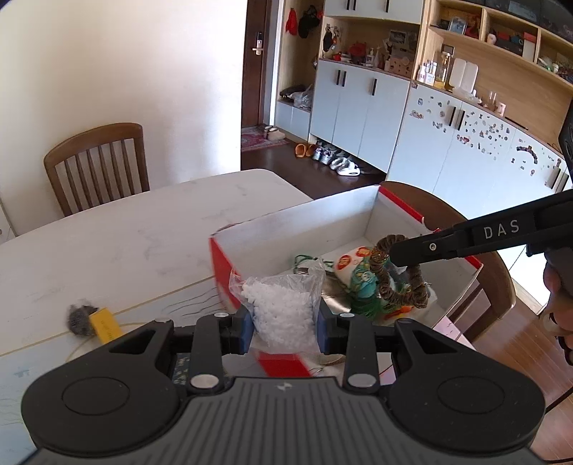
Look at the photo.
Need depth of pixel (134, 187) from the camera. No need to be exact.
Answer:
Looks like 1.06 meters.
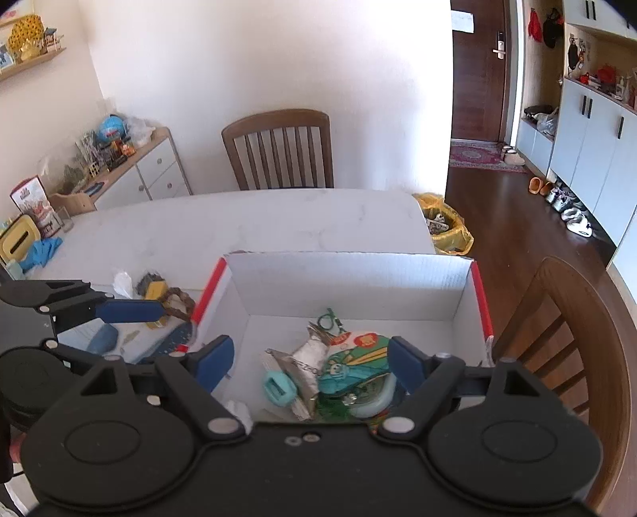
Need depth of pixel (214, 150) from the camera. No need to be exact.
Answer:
Looks like 1.27 meters.
